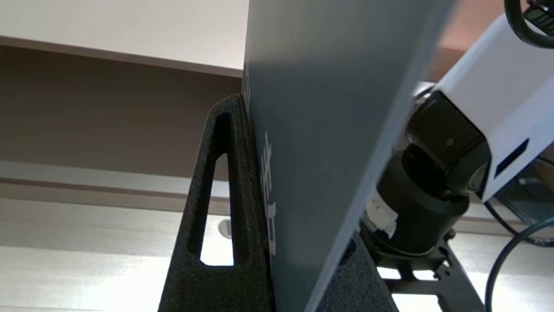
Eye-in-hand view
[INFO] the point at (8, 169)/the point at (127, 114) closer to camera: the point at (8, 169)
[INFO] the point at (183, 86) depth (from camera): 133.0 cm
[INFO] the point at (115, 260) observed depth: 97.5 cm
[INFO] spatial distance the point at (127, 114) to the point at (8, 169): 32.3 cm
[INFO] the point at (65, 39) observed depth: 77.9 cm
